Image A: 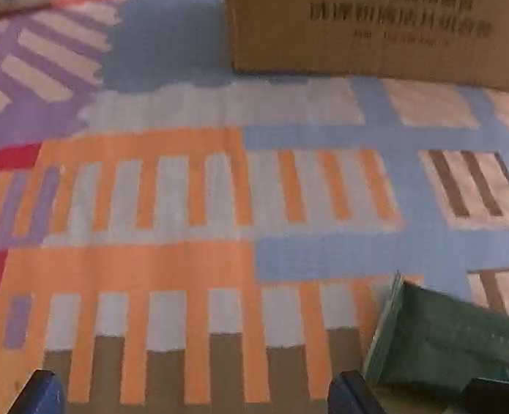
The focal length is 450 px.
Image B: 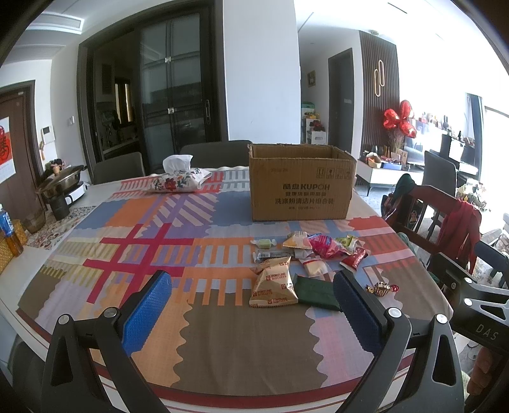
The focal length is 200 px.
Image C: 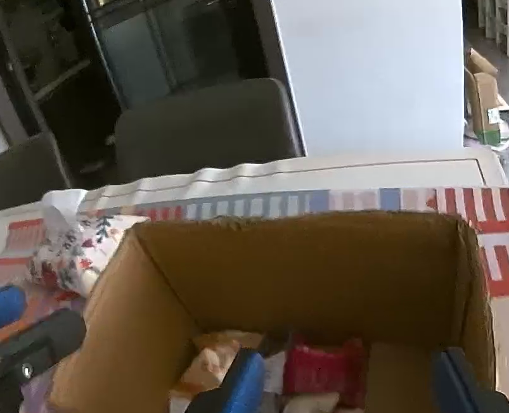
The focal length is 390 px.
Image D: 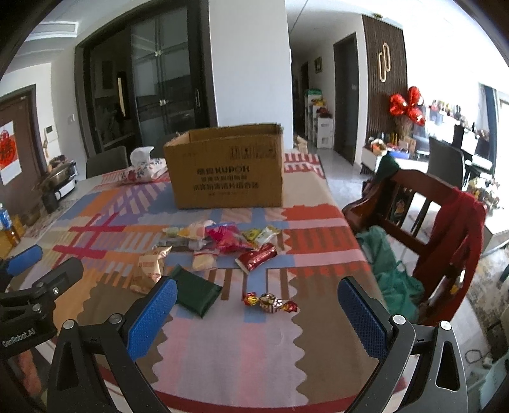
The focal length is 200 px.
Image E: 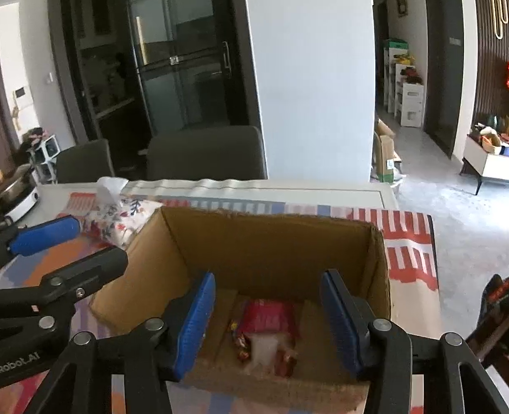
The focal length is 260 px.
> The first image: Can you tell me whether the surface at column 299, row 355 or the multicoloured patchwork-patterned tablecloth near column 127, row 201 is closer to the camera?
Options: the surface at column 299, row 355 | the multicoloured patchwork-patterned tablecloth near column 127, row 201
the surface at column 299, row 355
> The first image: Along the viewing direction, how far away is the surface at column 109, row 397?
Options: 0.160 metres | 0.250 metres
0.160 metres
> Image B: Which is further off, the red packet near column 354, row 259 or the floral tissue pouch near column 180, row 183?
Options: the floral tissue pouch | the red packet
the floral tissue pouch
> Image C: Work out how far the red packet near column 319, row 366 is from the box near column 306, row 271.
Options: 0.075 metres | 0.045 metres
0.075 metres
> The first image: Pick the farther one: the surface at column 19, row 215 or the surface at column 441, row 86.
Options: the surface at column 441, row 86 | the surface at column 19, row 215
the surface at column 441, row 86
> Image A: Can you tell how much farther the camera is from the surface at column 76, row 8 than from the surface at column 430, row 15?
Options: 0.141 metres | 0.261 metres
0.141 metres
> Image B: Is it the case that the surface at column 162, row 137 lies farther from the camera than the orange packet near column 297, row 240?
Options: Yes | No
Yes
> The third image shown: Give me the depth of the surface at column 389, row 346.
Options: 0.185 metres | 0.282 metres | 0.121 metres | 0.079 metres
0.282 metres
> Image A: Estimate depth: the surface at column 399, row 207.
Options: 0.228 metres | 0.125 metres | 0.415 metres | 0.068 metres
0.228 metres
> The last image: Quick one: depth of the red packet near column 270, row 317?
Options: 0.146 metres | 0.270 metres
0.270 metres
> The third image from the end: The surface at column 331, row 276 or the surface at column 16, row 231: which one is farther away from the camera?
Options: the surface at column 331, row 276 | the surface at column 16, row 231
the surface at column 16, row 231
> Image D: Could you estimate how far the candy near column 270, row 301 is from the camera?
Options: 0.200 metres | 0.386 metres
0.200 metres
